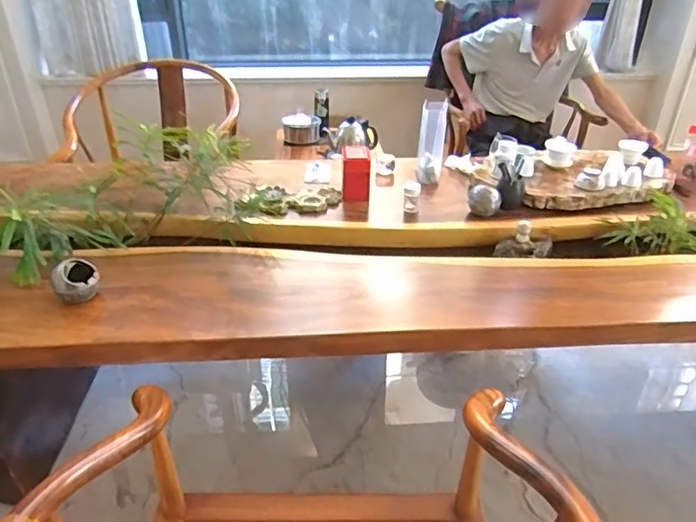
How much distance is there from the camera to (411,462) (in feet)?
5.128

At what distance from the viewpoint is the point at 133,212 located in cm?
141.3

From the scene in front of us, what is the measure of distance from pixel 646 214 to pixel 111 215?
1424mm

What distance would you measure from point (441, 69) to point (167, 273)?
5.356 feet

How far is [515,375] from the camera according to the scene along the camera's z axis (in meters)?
1.871

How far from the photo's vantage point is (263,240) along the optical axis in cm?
140.6

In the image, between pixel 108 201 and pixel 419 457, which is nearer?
pixel 108 201

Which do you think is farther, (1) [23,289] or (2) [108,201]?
(2) [108,201]

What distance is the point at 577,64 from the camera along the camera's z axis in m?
2.098

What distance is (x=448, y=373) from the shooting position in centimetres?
190.4

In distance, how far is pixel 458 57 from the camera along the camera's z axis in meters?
2.217

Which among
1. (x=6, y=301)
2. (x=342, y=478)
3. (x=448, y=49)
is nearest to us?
(x=6, y=301)

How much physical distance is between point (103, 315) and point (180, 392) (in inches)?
30.69

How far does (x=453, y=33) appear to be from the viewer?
226.6 cm

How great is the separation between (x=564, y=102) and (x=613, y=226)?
119.5cm

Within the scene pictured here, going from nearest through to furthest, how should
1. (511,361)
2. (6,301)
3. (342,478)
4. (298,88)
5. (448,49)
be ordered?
(6,301)
(342,478)
(511,361)
(448,49)
(298,88)

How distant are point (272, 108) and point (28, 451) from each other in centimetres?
183.2

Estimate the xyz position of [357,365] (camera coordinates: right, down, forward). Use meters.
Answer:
(0.032, 0.362, 1.818)

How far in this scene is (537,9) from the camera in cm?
200.5

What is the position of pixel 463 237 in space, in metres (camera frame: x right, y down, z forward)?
(0.310, -0.064, 1.413)

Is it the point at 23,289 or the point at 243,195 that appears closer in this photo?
the point at 23,289

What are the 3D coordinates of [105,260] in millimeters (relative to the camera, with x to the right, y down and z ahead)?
(-576, -1, 1250)

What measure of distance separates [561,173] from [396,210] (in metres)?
0.515
